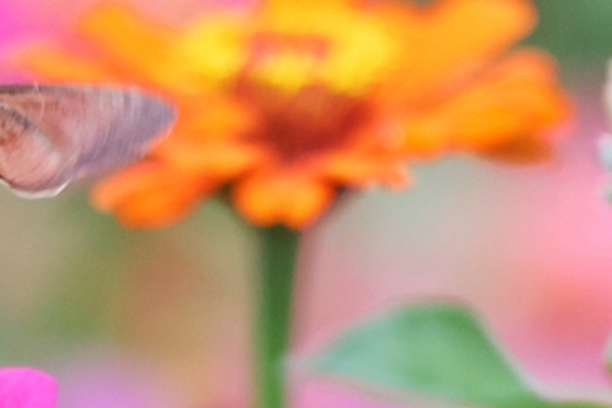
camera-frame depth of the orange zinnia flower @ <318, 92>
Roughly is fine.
The depth is 30 cm.
